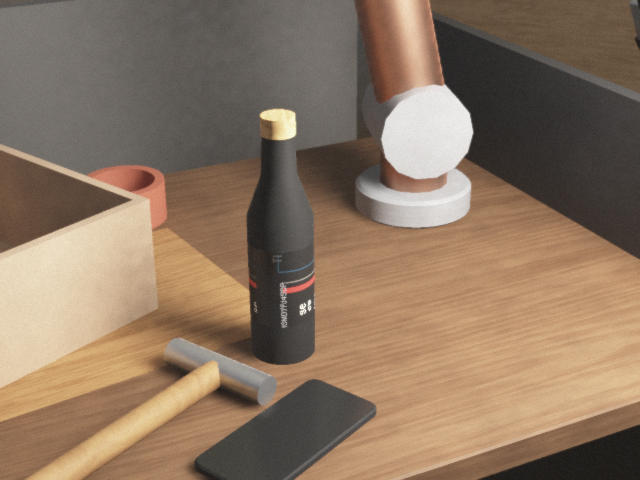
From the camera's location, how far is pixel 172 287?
112.0cm

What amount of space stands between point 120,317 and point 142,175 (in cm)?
29.7

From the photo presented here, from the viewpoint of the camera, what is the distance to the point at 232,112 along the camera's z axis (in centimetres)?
166.1

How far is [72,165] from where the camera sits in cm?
157.8

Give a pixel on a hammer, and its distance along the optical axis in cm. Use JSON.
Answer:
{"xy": [162, 408], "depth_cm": 88.2}

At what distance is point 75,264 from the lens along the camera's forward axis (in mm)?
978

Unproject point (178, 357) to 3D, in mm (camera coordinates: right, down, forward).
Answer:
(-127, 105, 958)

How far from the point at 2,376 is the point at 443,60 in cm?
76.8

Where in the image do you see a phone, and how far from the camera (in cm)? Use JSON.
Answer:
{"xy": [287, 435], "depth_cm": 87.0}

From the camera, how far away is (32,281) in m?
0.945

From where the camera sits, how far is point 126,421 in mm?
859

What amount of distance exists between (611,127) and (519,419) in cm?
41.3

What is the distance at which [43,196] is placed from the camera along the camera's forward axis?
3.700ft

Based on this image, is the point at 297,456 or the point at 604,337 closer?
the point at 297,456

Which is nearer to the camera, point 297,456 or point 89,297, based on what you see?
point 297,456

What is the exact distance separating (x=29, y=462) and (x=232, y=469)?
166 mm

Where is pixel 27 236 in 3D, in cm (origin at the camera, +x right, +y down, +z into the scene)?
(-32.2, -0.4, 117.6)

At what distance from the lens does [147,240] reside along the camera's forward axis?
1.041 metres
